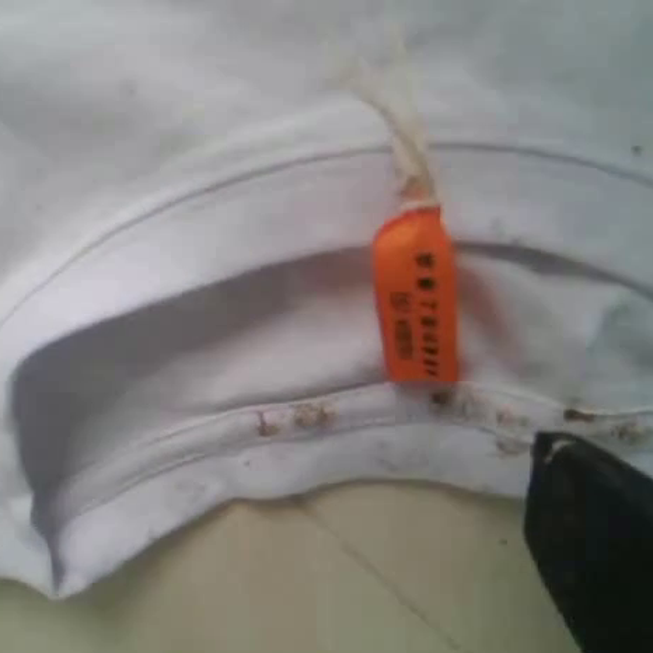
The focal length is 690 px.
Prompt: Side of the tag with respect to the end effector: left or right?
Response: right

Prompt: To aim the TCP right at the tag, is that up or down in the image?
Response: up

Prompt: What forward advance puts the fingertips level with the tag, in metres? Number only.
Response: 0.013

